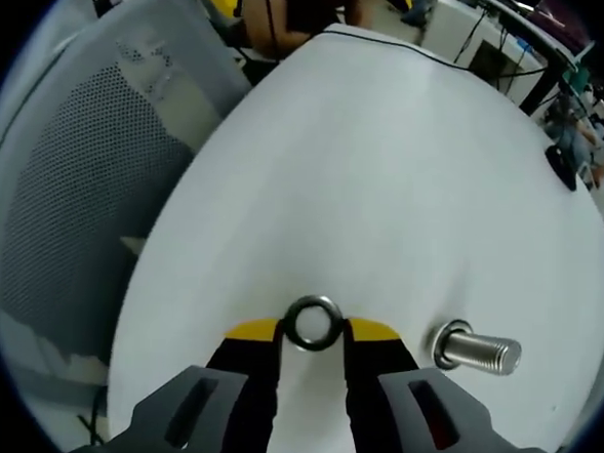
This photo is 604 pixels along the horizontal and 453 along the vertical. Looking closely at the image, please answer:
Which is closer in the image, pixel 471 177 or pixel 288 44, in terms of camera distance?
pixel 471 177

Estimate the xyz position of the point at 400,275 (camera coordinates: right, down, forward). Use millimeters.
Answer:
(65, 32, 130)

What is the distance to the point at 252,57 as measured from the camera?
0.444 m

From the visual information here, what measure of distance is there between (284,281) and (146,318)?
0.117 meters

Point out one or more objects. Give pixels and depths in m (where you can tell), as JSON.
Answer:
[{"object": "bolt", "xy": [477, 351]}, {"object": "washer", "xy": [313, 324], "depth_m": 0.124}]

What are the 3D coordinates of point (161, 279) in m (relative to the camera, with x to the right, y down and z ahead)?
(-0.106, 0.040, 0.136)

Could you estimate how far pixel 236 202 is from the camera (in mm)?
151

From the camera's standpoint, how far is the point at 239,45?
18.13 inches

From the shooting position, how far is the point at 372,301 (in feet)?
0.415

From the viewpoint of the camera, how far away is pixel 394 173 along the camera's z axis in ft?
0.503

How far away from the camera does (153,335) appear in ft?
0.401

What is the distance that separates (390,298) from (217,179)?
151 mm

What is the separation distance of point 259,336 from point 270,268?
5.7 centimetres

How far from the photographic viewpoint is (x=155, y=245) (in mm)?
144

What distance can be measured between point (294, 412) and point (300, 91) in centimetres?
26.9

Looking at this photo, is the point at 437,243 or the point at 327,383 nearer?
the point at 327,383

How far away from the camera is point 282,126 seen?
0.563ft
